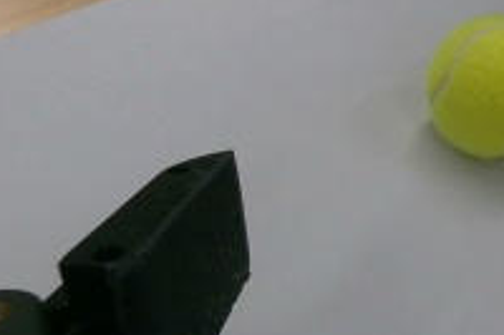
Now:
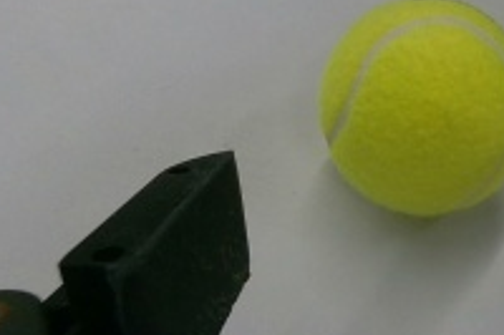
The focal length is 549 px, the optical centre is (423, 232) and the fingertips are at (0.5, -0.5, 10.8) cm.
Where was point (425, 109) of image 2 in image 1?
[498, 76]
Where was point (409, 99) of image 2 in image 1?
[488, 69]
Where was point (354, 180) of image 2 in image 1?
[445, 125]
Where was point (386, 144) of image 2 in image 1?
[471, 97]
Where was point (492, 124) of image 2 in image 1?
out of view
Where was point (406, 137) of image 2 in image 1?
[484, 92]
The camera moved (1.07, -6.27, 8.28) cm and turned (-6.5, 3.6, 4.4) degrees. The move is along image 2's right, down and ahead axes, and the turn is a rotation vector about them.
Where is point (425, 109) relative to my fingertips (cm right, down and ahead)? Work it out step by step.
In image 1: (498, 76)
Lens distortion: small
With the camera's turn undone = (498, 76) rotated by (6.5, -3.6, -4.4) degrees = (450, 3)
Parallax in y = 3 - 109 = -106 px
Pixels from centre = 3 - 232 = -229 px
Depth = (focal length × move down - pixels from centre × move ahead) / parallax = (549 × (-6.27) - (-229) × 8.28) / (-106) = (-3442.23 - (-1896.12)) / (-106) = -1546.11 / (-106) = 14.6 cm
Right of the camera = (x - centre x) × depth / focal length = (425 - 423) × 14.6 / 549 = 0.1 cm
Down from the camera = (y - centre y) × depth / focal length = (109 - 232) × 14.6 / 549 = -3.3 cm
Offset = (right, down, depth) - fingertips = (0.1, -3.3, 14.6) - (0.5, -0.5, 10.8) = (-0.4, -2.8, 3.8) cm
Is that point where the fingertips would close? no
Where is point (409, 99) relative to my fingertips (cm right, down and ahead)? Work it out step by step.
In image 1: (488, 69)
Lens distortion: small
With the camera's turn undone = (488, 69) rotated by (6.5, -3.6, -4.4) degrees = (440, -4)
Parallax in y = -4 - 99 = -103 px
Pixels from centre = -4 - 232 = -236 px
Depth = (focal length × move down - pixels from centre × move ahead) / parallax = (549 × (-6.27) - (-236) × 8.28) / (-103) = (-3442.23 - (-1954.08)) / (-103) = -1488.15 / (-103) = 14.4 cm
Right of the camera = (x - centre x) × depth / focal length = (409 - 423) × 14.4 / 549 = -0.4 cm
Down from the camera = (y - centre y) × depth / focal length = (99 - 232) × 14.4 / 549 = -3.5 cm
Offset = (right, down, depth) - fingertips = (-0.4, -3.5, 14.4) - (0.5, -0.5, 10.8) = (-0.9, -3.0, 3.6) cm
Is that point where the fingertips would close? no
